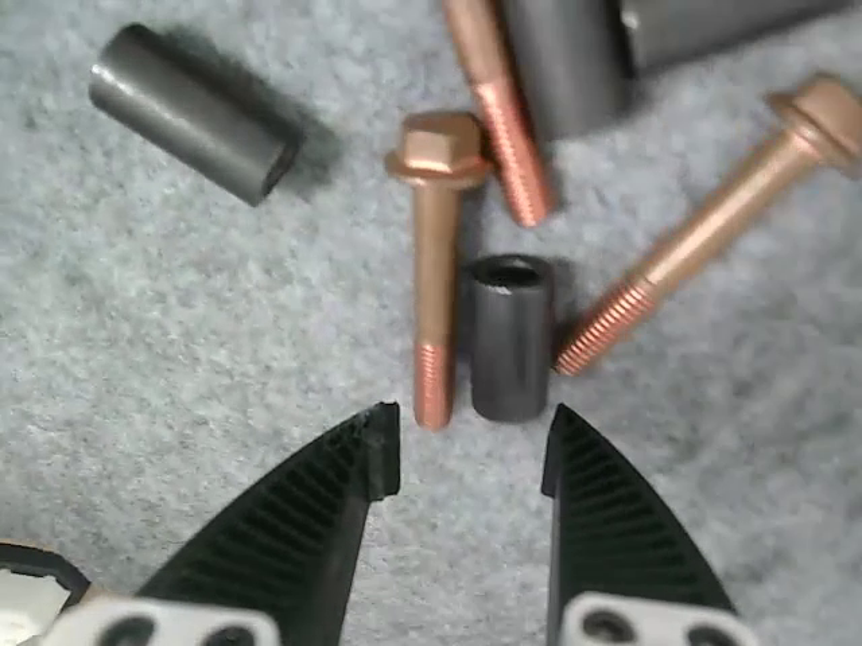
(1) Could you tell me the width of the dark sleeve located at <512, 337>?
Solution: 0.7 inches
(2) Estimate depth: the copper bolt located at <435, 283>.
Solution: 5.0 inches
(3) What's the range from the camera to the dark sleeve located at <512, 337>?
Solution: 5.0 inches
